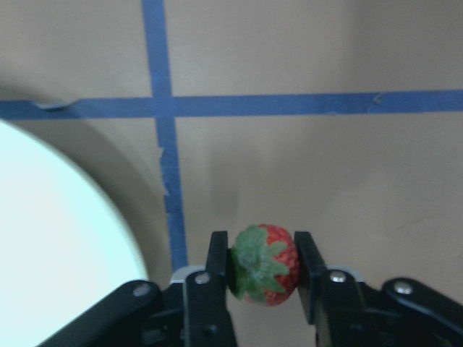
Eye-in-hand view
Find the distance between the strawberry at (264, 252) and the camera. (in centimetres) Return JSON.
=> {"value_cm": 12.7}
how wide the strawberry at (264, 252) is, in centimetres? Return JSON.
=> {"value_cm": 2.6}
